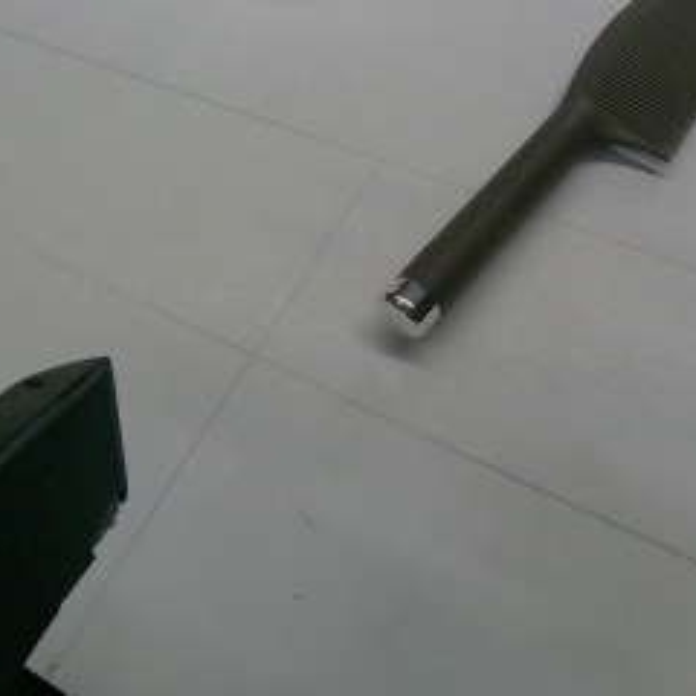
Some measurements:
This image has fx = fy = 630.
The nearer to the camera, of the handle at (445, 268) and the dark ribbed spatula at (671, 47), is the handle.
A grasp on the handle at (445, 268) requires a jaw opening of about 1.7 centimetres.
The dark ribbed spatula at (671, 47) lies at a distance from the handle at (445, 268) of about 14.4 centimetres.
